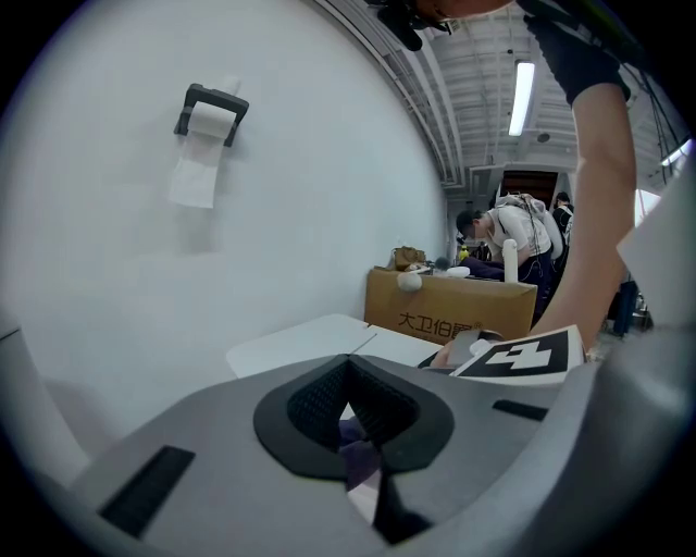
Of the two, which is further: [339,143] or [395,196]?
[395,196]

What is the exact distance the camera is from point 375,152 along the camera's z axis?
89.4cm

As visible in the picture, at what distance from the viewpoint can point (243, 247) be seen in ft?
1.372

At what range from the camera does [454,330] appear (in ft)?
2.099

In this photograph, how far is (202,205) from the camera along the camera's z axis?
282 mm

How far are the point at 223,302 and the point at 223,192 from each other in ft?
0.997

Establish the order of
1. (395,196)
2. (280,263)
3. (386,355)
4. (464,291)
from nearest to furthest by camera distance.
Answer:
(386,355), (280,263), (464,291), (395,196)

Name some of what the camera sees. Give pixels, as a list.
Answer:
- paper holder [222,98]

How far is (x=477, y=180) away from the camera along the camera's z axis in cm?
286.2

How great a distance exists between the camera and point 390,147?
104.9 cm

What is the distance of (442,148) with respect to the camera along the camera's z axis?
7.102 ft

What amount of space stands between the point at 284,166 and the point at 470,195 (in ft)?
15.624

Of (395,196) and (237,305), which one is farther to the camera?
(395,196)

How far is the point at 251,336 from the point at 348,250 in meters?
0.546

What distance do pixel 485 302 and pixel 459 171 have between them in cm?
358.3

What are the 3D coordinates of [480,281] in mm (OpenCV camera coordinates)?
(558, 22, 588)

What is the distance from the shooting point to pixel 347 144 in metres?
0.695

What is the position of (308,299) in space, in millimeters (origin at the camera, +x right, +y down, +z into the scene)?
(-155, 92, 624)
